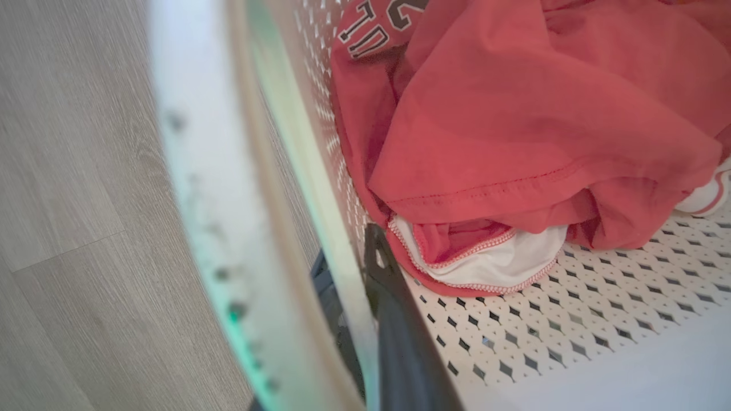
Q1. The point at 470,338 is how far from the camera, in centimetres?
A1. Looks like 14.1 centimetres.

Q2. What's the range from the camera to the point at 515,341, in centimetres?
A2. The depth is 13.8 centimetres.

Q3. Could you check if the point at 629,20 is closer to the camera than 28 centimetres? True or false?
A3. True.

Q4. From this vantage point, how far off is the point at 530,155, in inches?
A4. Roughly 4.9 inches.

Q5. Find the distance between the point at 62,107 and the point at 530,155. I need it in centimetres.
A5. Around 53.1 centimetres, point to point.

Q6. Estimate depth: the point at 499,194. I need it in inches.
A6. 5.2 inches, roughly.

